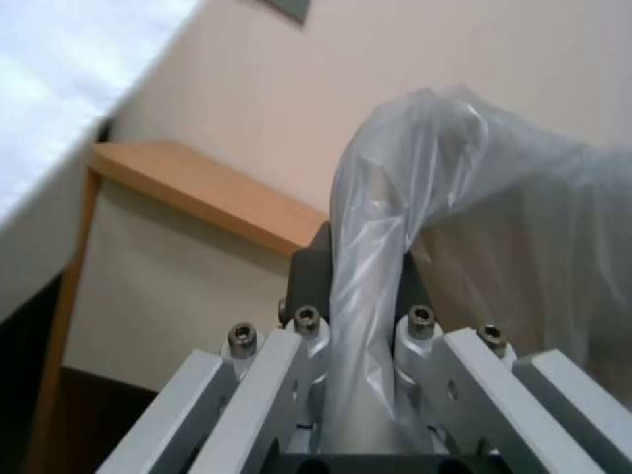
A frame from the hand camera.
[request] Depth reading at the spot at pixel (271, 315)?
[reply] about 31.9 cm
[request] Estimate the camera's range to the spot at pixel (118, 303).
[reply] about 28.5 cm
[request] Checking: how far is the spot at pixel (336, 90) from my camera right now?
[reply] about 62.1 cm
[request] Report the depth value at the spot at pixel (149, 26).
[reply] about 6.3 cm
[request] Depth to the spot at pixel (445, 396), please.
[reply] about 8.5 cm
